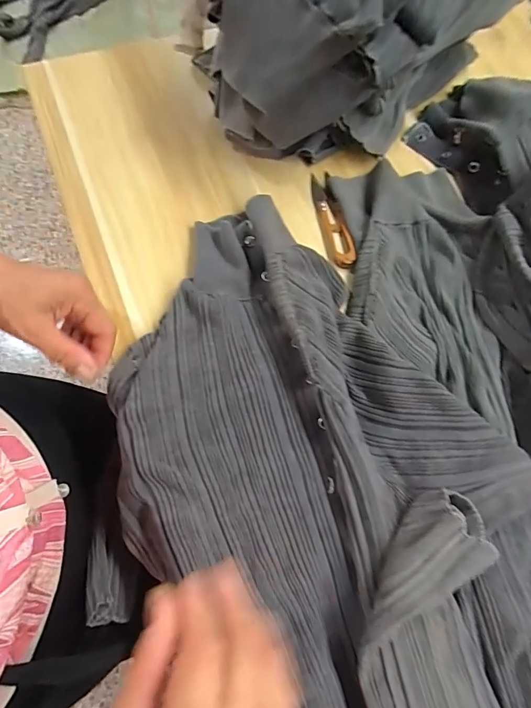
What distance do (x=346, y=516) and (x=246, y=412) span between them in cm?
11.6

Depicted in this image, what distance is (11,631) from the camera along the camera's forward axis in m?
0.272

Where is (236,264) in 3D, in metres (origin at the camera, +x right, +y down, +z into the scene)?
(-0.028, -0.086, 0.377)

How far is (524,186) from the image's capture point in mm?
390

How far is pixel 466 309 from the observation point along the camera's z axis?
0.389 m

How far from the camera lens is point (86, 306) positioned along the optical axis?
315 millimetres

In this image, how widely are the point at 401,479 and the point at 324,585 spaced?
0.102 metres

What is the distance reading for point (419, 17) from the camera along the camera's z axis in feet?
1.069

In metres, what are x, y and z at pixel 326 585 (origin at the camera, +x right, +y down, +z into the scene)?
(0.047, 0.178, 0.301)

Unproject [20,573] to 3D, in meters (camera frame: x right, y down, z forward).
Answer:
(-0.176, 0.157, 0.280)

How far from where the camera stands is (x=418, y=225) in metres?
0.408

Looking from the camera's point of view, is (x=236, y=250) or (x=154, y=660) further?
(x=236, y=250)

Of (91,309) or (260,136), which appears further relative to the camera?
(260,136)

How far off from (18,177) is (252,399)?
1321 millimetres

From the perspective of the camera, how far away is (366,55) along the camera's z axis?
0.323 m

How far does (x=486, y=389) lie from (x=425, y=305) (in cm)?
9.8

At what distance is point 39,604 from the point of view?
1.049ft

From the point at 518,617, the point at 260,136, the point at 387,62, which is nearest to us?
the point at 518,617

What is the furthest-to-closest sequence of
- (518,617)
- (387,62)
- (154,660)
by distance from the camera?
(387,62), (518,617), (154,660)

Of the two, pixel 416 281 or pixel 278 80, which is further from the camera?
pixel 416 281

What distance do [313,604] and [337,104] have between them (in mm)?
428

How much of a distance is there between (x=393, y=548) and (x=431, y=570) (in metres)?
0.028

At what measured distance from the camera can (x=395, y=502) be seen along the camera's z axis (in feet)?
1.041
